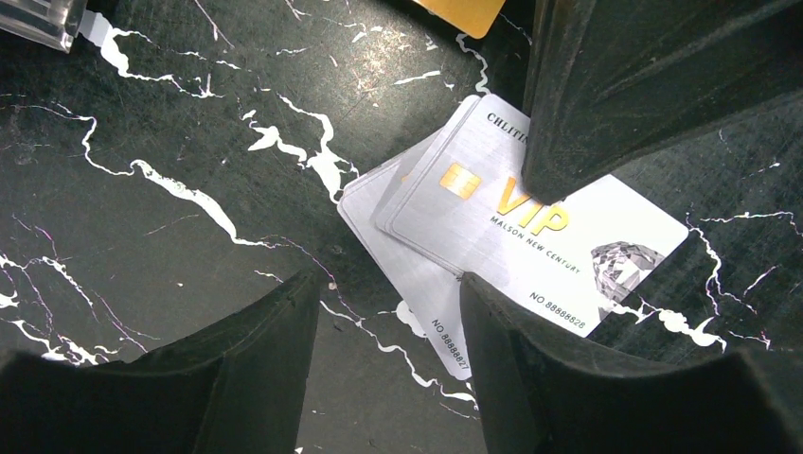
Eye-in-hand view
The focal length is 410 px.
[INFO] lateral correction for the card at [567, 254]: Right.
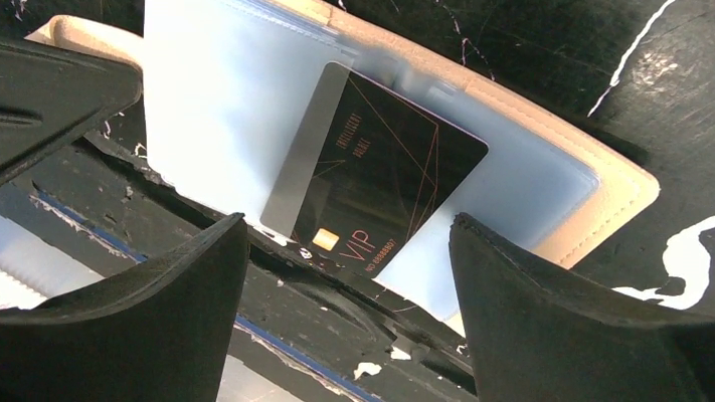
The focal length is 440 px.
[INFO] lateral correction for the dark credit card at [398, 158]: Right.
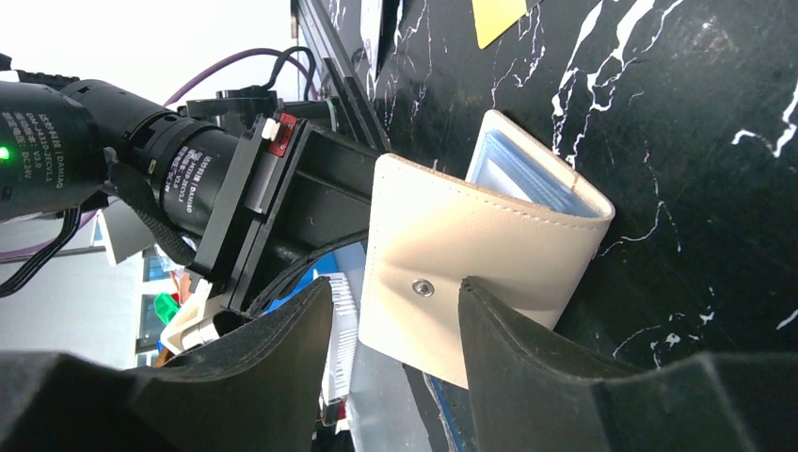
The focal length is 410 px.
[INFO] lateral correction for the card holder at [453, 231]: Right.
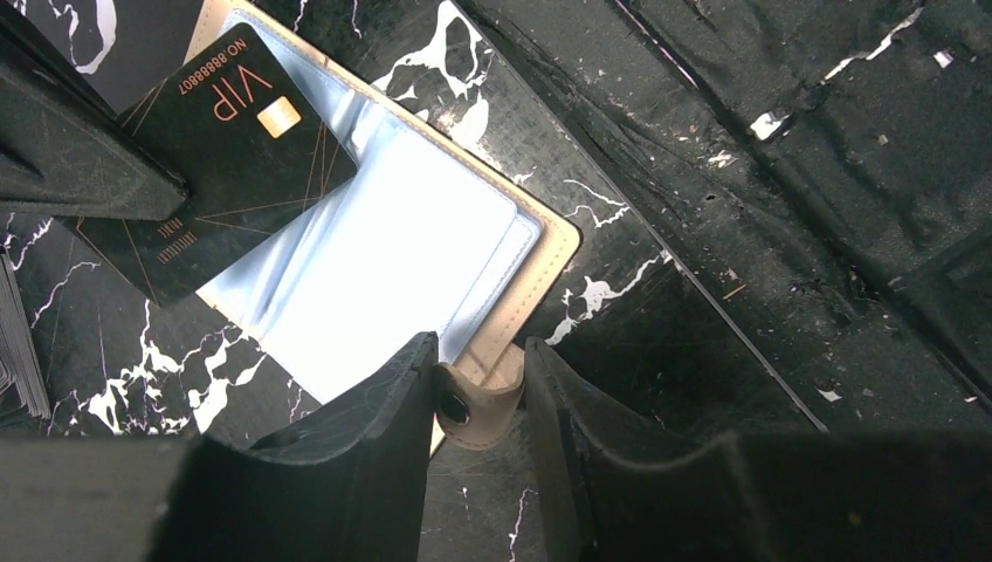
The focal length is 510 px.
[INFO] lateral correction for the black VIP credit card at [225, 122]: Left.
